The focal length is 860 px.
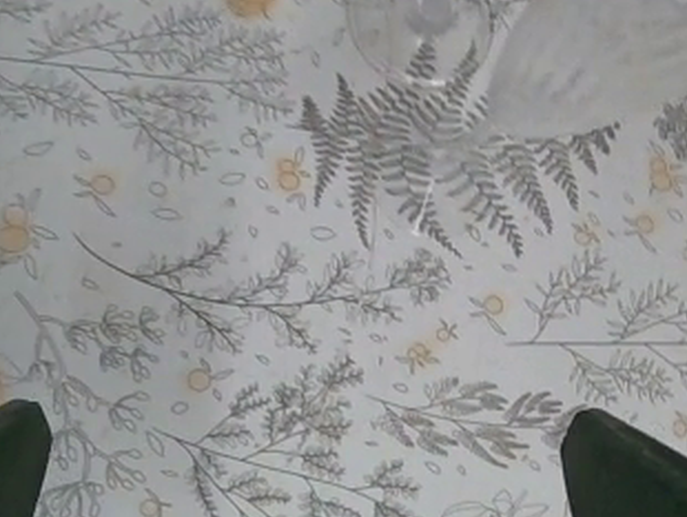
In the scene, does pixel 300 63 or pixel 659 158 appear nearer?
pixel 300 63

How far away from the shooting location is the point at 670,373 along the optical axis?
0.403 metres

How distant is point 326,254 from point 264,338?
0.046m

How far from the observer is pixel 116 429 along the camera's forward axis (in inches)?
13.31

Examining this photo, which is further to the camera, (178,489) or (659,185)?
(659,185)

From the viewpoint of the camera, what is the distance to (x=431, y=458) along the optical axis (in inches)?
14.48

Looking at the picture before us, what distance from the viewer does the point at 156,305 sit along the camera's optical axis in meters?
0.351

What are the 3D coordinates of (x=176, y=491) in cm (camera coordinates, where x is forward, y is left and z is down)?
(33.9, 6.7, 9.4)

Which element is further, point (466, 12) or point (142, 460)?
point (466, 12)

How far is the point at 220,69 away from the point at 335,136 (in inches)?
2.26

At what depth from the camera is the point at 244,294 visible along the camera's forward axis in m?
0.361

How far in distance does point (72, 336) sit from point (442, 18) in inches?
8.60

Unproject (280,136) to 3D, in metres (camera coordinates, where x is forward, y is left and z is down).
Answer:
(0.377, 0.028, -0.052)

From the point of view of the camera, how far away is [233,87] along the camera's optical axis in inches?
14.81

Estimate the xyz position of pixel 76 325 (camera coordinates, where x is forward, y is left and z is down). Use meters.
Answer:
(0.342, 0.107, 0.027)

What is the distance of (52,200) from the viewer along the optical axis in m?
0.348

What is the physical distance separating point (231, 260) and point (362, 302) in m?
0.059

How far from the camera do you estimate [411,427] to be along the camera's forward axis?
0.368 metres

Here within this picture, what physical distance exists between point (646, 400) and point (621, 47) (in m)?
0.223

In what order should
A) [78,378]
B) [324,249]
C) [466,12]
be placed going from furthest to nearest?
[466,12], [324,249], [78,378]

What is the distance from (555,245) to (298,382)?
0.446ft

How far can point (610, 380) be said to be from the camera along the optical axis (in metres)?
0.395

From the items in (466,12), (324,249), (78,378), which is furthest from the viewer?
(466,12)
